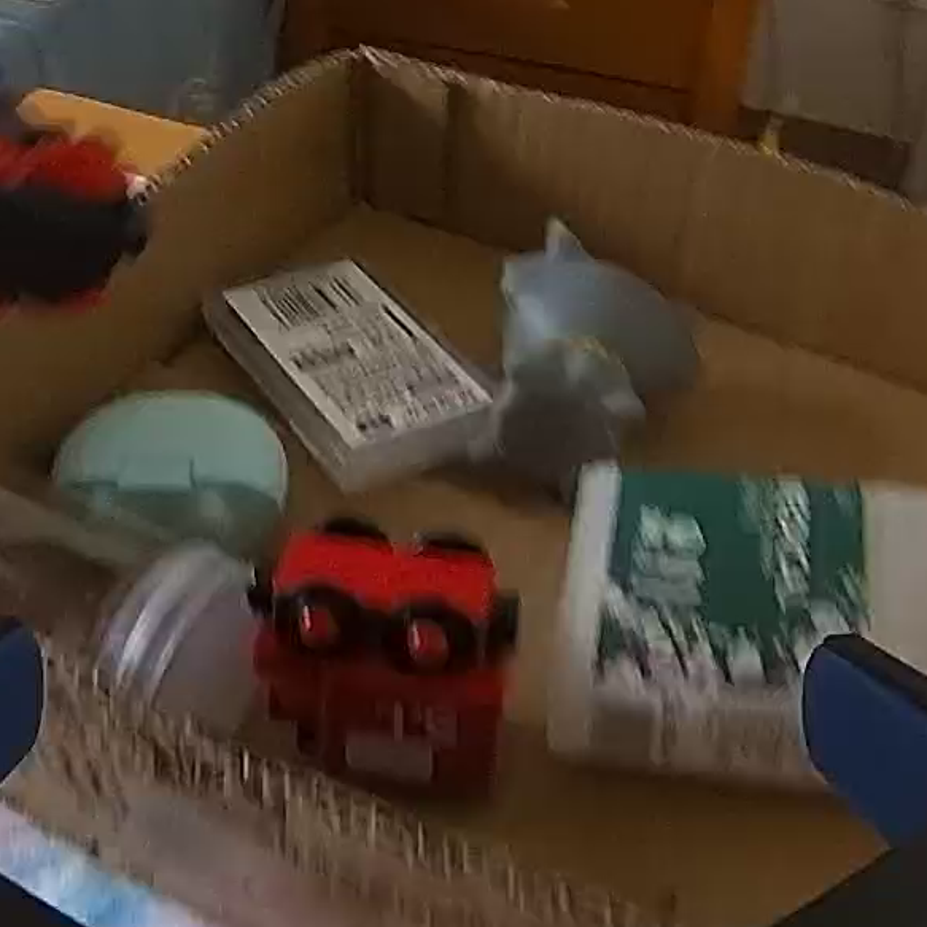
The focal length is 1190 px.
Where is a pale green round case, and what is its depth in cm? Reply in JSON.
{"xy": [175, 480], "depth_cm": 27.7}
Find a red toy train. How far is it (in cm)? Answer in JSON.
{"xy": [390, 655], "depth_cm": 22.1}
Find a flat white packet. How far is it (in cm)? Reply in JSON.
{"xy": [350, 369], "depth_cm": 32.5}
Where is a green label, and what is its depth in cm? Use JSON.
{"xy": [748, 600], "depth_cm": 22.7}
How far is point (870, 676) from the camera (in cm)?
12.1
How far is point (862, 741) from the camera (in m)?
0.120
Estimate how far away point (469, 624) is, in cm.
21.8
